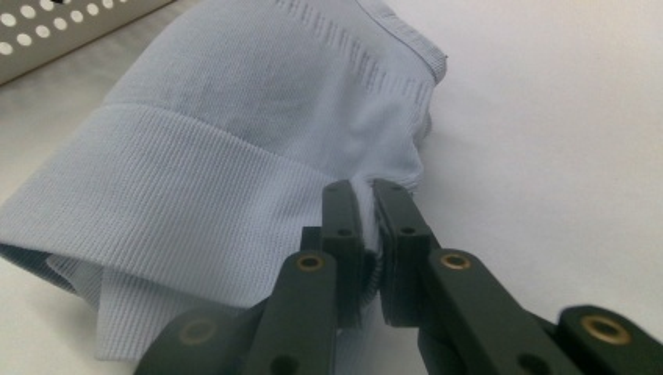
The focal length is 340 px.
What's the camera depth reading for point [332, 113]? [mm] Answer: Roughly 141 millimetres.
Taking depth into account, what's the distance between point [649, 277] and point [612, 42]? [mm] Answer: Around 182 millimetres, point to point.
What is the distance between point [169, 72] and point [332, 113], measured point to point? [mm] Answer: Roughly 62 millimetres in a straight line.
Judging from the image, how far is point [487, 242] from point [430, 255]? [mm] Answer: They're about 89 millimetres apart.
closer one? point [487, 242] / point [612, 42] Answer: Closer: point [487, 242]
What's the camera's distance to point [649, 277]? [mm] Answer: Looks like 132 millimetres.
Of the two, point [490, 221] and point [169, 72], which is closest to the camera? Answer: That would be point [169, 72].
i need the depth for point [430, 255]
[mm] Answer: About 72 millimetres from the camera.
